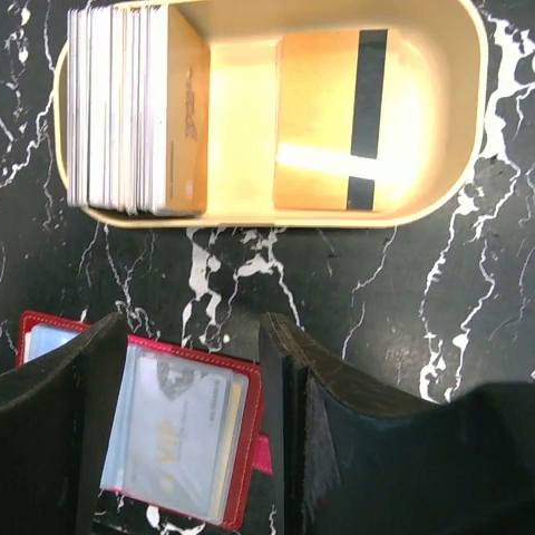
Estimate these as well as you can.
* **the tan tray @ (431,125)/the card holder @ (243,448) closer to jaws:** the card holder
